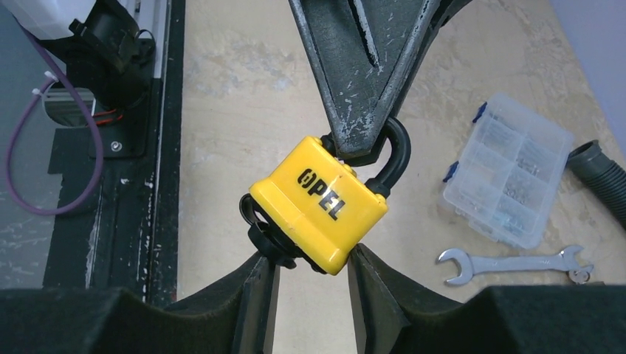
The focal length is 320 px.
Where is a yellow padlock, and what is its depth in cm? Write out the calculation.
Location: (318, 206)
Opposite edges: (289, 154), (375, 223)
Apparent size = √((375 - 289)² + (223 - 154)²) = 110 px
Real size ≈ 4.3 cm
Depth = focal length × real size / apparent size = 320 × 4.3 / 110 = 12.5 cm
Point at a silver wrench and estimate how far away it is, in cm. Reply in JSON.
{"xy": [472, 265], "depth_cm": 42.7}
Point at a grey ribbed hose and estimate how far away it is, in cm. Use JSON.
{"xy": [596, 169], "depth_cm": 46.7}
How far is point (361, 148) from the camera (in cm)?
12.2
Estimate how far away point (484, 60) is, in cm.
56.8
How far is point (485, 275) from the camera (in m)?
0.430
